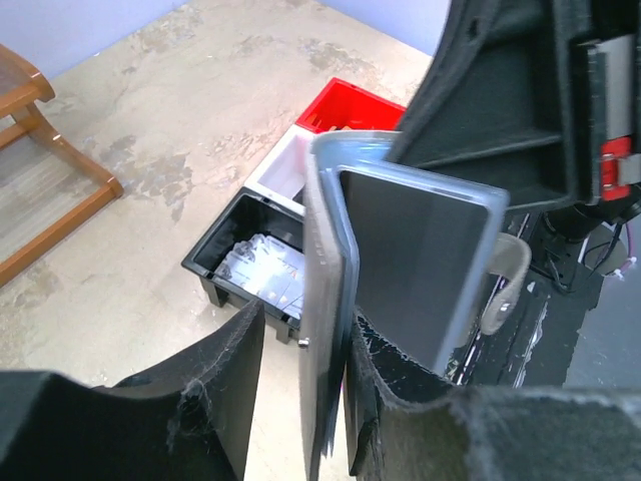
Input: Camera distance of pixel [448, 186]?
Output: 128 mm
Input: dist pixel [173, 411] to pixel [448, 186]?
Output: 104 mm
Input: Please tell me the depth of pixel [23, 337] as seen from the camera.
Output: 419 mm
Input: If I'm looking through this camera, how far away is pixel [586, 163]?
Output: 125 mm
Input: Pixel [23, 337] is how far from pixel [586, 163]?
Output: 523 mm
